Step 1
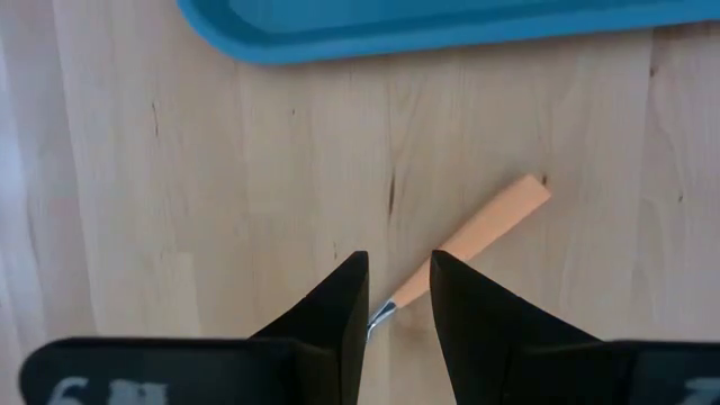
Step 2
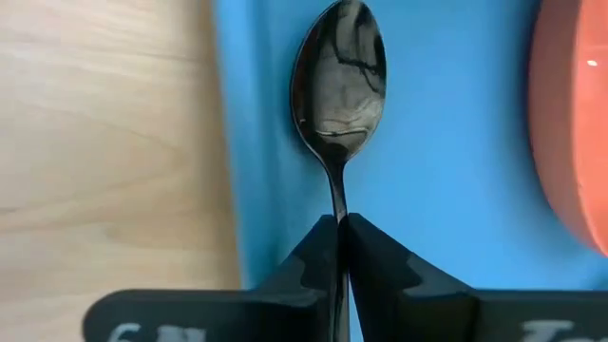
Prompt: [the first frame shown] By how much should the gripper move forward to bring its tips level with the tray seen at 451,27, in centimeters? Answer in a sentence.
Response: The tray seen at 451,27 lies ahead of the gripper tips, along the gripper axis, by 11.1 cm.

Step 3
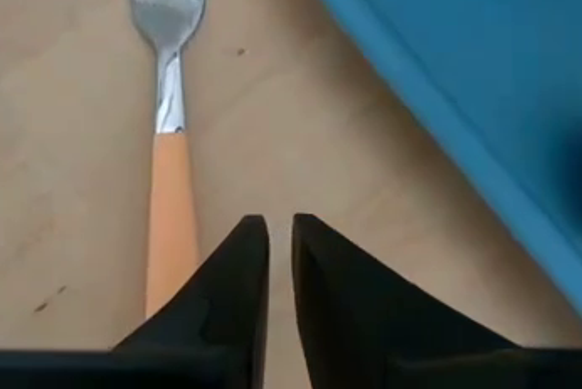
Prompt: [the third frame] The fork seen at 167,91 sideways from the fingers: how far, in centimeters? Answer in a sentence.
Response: The lateral shift required before the jaws line up with the fork seen at 167,91 is 2.6 cm left.

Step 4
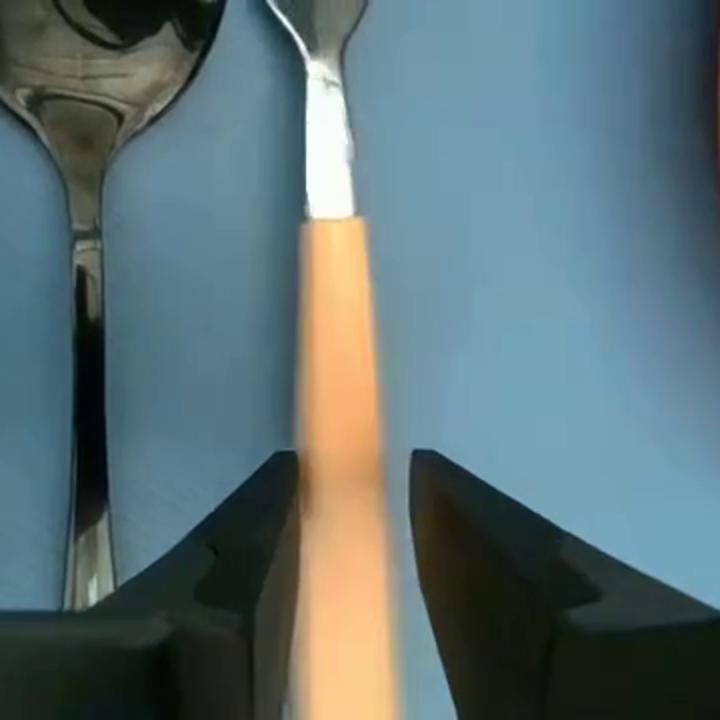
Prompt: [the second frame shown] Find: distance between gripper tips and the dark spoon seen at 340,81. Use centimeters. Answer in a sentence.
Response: Distance from the claw tips to the dark spoon seen at 340,81 is estimated at 5.1 cm.

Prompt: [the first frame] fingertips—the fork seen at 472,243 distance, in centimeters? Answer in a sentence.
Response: From the end effector fingertips to the fork seen at 472,243 it is 12.3 cm.

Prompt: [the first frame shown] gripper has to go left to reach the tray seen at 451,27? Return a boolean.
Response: false

